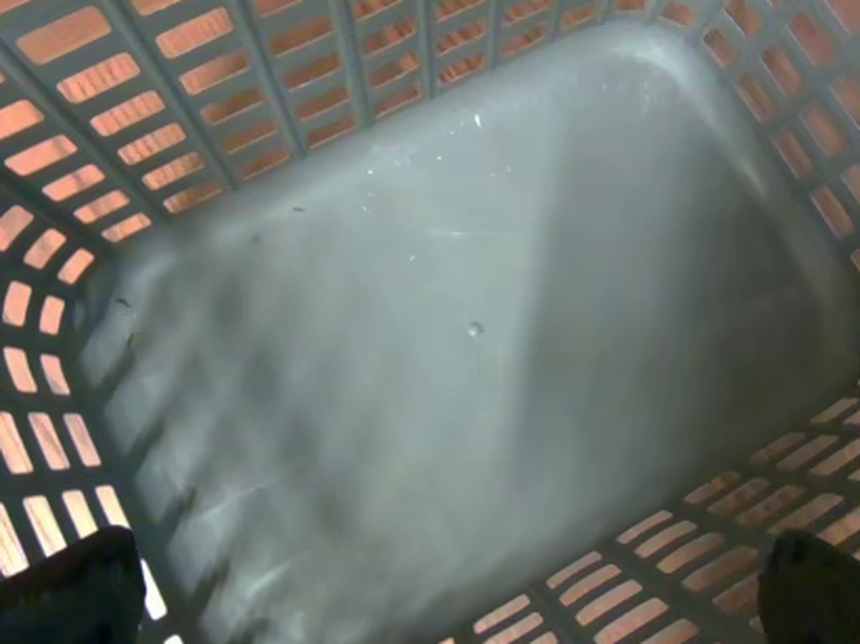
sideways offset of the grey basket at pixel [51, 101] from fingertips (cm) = 13 left
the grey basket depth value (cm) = 22
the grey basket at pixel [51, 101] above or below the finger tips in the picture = above
